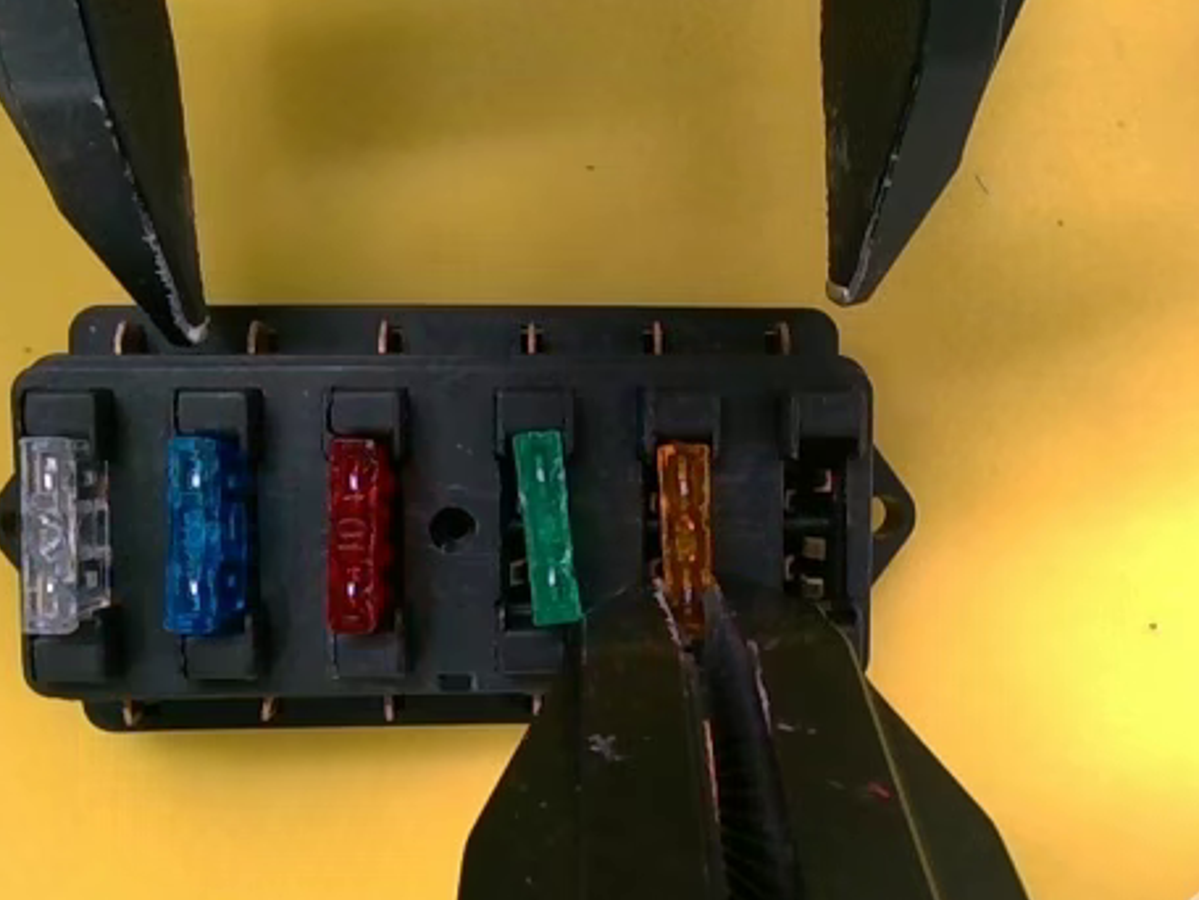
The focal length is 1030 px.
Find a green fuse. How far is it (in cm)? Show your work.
Pixel: (537, 451)
Edges: (535, 433), (558, 621)
Apparent size = sqrt((558 - 535)**2 + (621 - 433)**2) = 189 px
True size ~ 2.1 cm
Distance from the camera = focal length * true size / apparent size = 1030 * 2.1 / 189 = 11.4 cm
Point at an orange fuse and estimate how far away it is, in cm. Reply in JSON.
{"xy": [684, 464], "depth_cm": 11.3}
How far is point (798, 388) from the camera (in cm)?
11.7
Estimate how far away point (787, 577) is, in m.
0.120
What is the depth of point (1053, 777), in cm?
14.2
